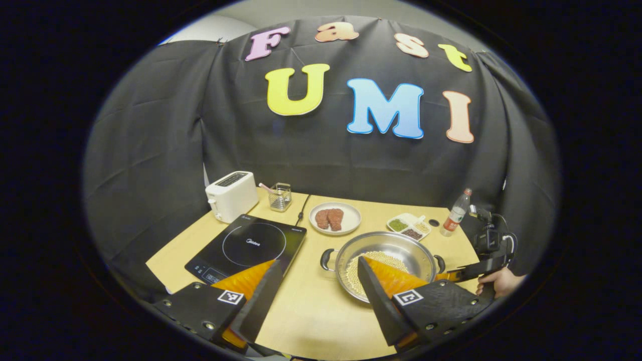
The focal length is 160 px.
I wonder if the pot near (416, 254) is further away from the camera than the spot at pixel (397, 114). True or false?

False

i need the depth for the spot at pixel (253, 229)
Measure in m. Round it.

Somewhere near 0.41 m.

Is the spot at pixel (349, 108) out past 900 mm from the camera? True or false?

False

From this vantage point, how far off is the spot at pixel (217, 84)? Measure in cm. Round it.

Roughly 52 cm.

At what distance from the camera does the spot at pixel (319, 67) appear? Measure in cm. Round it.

I'd estimate 45 cm.

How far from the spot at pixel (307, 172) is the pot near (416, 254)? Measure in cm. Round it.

roughly 52 cm

